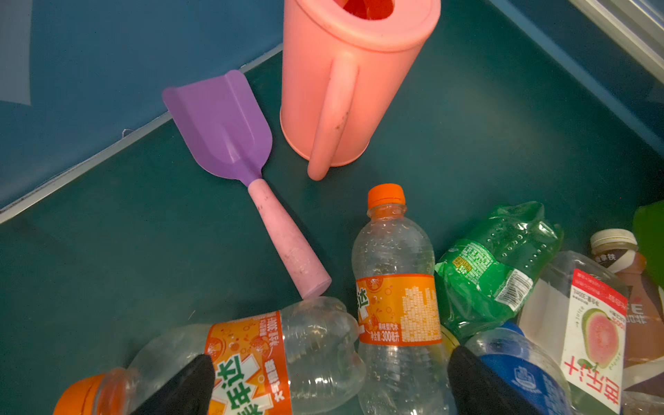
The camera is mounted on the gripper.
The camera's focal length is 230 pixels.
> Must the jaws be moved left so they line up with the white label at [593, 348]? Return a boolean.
False
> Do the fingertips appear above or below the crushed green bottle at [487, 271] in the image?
Below
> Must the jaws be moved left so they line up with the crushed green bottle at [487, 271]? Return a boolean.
False
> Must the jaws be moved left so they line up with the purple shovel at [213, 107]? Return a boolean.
True
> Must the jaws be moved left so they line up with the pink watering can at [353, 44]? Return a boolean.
False
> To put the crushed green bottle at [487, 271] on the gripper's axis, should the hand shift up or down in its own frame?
Down
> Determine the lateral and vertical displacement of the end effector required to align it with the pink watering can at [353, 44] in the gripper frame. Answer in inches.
0.6 in right / 4.5 in up
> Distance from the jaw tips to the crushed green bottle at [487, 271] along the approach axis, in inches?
Approximately 4.0 in
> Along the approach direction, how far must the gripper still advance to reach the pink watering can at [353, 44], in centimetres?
Approximately 9.1 cm
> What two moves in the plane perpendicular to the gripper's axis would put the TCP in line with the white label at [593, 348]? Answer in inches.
8.4 in right / 2.8 in down
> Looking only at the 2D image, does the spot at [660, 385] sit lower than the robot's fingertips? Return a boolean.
True
